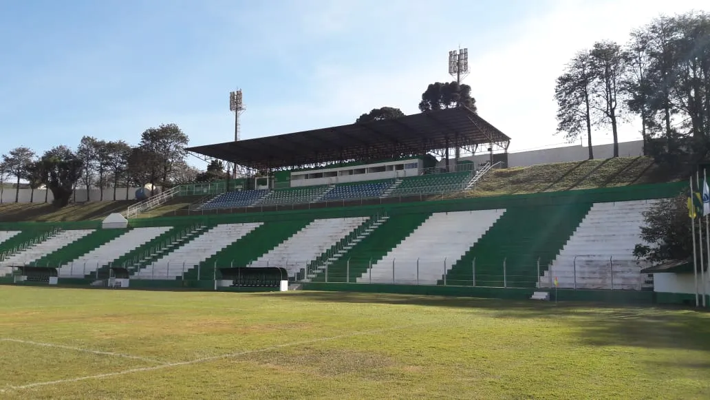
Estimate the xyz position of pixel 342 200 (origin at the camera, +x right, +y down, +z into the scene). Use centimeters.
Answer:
(-101, 6, 4509)

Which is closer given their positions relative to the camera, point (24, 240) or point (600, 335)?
point (600, 335)

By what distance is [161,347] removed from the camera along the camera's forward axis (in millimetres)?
9578

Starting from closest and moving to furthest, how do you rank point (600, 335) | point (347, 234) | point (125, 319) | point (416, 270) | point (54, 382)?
point (54, 382) < point (600, 335) < point (125, 319) < point (416, 270) < point (347, 234)

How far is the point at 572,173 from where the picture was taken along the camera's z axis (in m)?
45.0

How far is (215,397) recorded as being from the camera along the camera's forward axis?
6.16 meters

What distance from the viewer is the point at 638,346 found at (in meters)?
9.83

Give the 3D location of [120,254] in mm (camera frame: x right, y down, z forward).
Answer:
(-18793, 4347, 43000)

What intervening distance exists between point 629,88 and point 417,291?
1109 inches

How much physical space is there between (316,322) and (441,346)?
189 inches

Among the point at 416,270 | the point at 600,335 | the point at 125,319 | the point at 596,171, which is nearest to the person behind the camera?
the point at 600,335

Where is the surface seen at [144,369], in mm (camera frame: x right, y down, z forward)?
(-2990, 2408, 7648)

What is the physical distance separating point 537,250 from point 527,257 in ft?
3.29

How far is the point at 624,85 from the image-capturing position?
47.0 m

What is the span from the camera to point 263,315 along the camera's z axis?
15.6 meters

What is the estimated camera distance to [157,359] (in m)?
8.41

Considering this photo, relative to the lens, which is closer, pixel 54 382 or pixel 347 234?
pixel 54 382

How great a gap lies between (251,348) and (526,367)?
468 cm

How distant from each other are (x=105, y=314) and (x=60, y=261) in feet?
107

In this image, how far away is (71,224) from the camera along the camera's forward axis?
170ft

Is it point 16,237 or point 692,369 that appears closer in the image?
point 692,369

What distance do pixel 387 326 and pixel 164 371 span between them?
6473 millimetres

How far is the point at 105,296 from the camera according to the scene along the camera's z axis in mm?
24609
